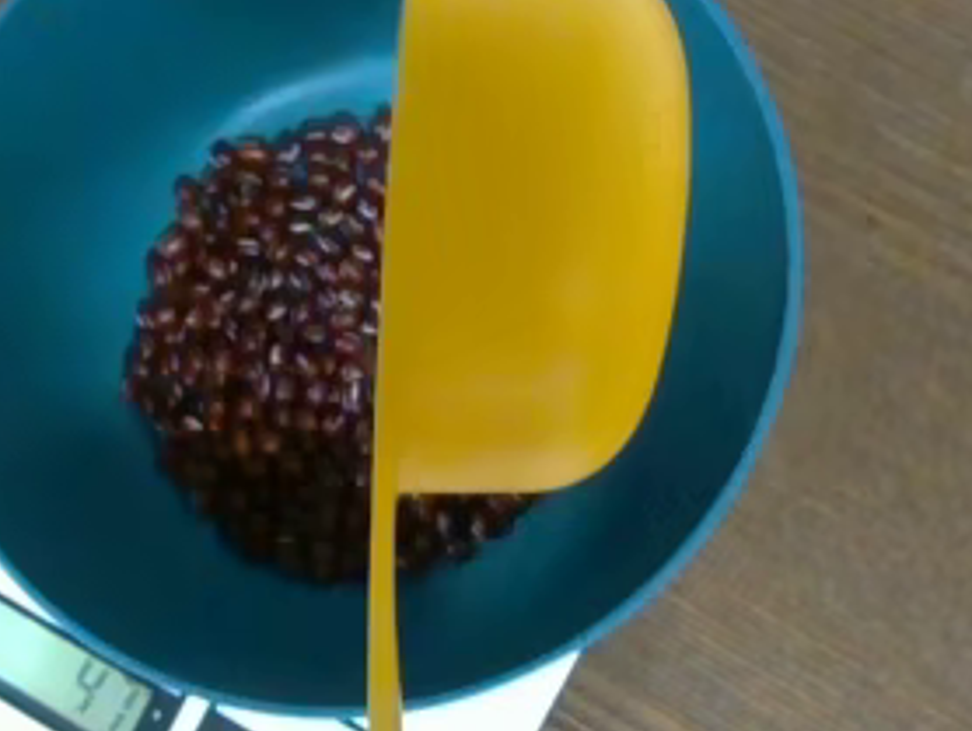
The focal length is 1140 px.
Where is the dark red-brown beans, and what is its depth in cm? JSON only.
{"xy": [246, 341], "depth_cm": 27.0}
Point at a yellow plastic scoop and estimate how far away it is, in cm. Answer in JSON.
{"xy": [522, 201], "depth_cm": 11.3}
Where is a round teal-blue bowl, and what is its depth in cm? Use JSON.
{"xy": [1, 232], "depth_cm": 24.1}
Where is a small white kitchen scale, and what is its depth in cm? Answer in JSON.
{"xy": [78, 704], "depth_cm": 29.2}
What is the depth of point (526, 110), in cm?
11.2
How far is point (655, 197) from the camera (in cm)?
11.6
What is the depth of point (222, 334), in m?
0.271
